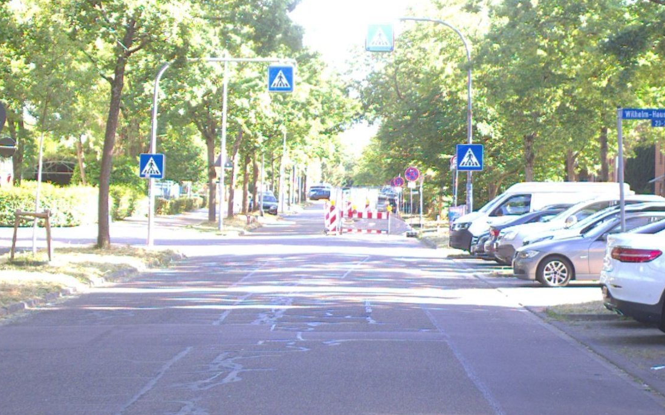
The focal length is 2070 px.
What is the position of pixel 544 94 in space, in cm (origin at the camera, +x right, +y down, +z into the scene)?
(698, -368, 6794)

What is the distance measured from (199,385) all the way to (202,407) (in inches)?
74.9

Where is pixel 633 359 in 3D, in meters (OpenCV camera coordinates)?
(3.08, 1.55, 21.12)

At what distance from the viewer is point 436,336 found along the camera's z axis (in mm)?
23636

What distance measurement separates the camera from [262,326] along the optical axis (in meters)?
25.0

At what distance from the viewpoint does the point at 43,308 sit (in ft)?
97.0

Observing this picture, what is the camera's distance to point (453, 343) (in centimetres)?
2217

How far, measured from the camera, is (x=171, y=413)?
14978mm

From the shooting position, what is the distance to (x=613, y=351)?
74.0 feet

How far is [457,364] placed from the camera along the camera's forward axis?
19559mm

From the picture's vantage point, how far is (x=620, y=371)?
64.9 feet

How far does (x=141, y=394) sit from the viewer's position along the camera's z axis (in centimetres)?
1668

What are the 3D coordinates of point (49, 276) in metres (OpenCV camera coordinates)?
(-4.82, 1.16, 35.47)

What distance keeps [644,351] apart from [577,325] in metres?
5.00
